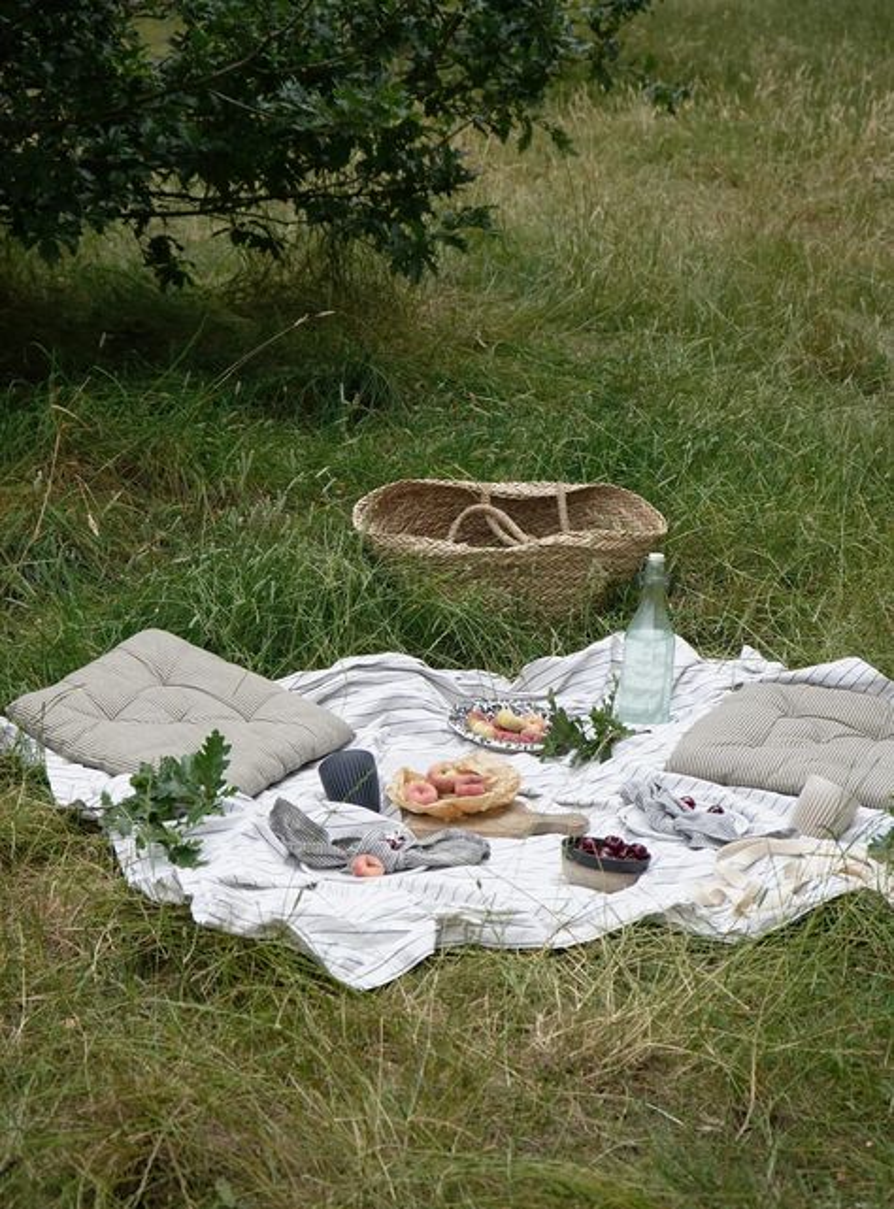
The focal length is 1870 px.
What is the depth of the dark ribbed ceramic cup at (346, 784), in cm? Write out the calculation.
Opposite edges: (354, 748), (354, 805)
True size ≈ 12.4 cm
Size in pixels = 805 − 748 = 57 px
Depth = focal length × true size / size in pixels = 1870 × 12.4 / 57 = 406.8 cm
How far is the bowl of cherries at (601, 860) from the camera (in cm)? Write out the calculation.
Opposite edges: (561, 861), (648, 867)
True size ≈ 17.3 cm
Size in pixels = √((648 − 561)² + (867 − 861)²) = 87 px
Depth = focal length × true size / size in pixels = 1870 × 17.3 / 87 = 371.9 cm
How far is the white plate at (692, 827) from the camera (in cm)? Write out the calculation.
Opposite edges: (621, 825), (747, 828)
True size ≈ 26.7 cm
Size in pixels = √((747 − 621)² + (828 − 825)²) = 126 px
Depth = focal length × true size / size in pixels = 1870 × 26.7 / 126 = 396.3 cm
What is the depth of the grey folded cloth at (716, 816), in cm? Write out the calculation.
Opposite edges: (621, 789), (788, 836)
True size ≈ 36.7 cm
Size in pixels = √((788 − 621)² + (836 − 789)²) = 173 px
Depth = focal length × true size / size in pixels = 1870 × 36.7 / 173 = 396.7 cm
